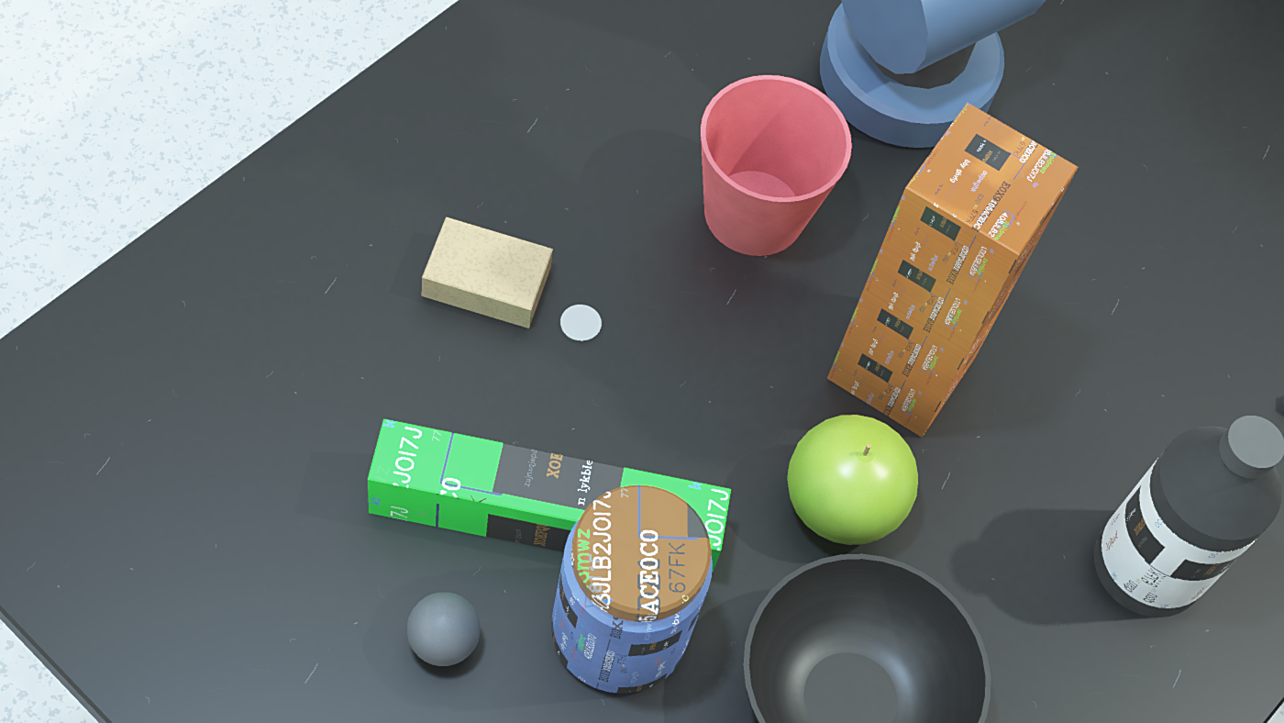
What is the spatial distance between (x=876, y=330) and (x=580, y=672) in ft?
0.838

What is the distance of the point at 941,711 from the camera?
107.9 cm

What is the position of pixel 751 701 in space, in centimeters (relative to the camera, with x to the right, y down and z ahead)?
(5.8, 17.9, 103.6)

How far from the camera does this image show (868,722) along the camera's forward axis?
108.5 centimetres

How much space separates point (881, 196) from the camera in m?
1.257

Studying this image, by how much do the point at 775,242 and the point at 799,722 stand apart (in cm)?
30.0

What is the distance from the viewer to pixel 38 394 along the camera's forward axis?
1.128 m

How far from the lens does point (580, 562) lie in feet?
3.232

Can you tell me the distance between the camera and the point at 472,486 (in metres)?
1.079

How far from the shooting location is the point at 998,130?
40.42 inches

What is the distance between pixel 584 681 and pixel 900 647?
17.9cm

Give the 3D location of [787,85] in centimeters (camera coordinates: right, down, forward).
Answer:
(8.8, -16.7, 119.0)

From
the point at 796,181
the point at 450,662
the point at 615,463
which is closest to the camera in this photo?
the point at 450,662

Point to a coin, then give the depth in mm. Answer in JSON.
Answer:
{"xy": [581, 323], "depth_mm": 1187}

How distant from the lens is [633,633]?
39.13 inches

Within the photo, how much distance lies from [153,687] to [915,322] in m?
0.460

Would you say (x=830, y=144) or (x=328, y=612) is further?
(x=830, y=144)

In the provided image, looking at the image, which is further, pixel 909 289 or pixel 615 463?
pixel 615 463
